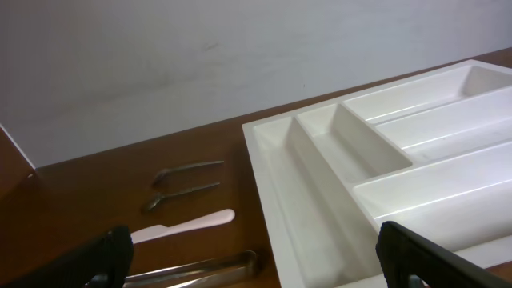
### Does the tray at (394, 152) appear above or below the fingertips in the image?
above

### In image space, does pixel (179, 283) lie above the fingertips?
no

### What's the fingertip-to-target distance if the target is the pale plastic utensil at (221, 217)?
260 mm

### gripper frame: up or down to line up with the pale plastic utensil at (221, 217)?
down

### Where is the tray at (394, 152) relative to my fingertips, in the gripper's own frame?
right 163 mm / down 72 mm / forward 202 mm

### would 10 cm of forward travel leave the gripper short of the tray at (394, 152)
yes

